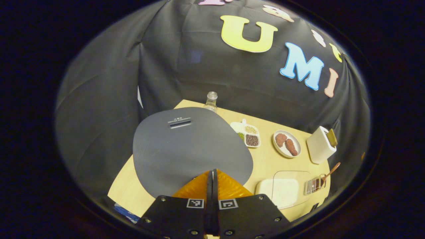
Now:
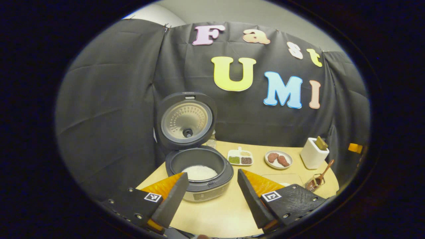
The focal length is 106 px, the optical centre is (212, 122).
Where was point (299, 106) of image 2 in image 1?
[316, 88]
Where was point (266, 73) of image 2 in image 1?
[287, 44]
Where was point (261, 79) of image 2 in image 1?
[281, 48]
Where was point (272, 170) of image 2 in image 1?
[280, 158]
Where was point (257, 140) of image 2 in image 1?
[263, 114]
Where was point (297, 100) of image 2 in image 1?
[315, 81]
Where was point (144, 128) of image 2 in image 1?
[127, 94]
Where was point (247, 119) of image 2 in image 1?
[257, 88]
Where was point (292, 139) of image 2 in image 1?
[300, 121]
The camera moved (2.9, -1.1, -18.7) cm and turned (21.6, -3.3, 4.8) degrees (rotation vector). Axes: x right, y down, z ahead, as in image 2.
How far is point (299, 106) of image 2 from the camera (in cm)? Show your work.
Same point in image 1: (316, 88)
Lens distortion: too large to triangulate
Depth by eye: about 70.7 cm
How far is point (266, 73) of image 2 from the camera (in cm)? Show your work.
Same point in image 1: (287, 44)
Lens distortion: too large to triangulate
Depth by eye: about 70.1 cm
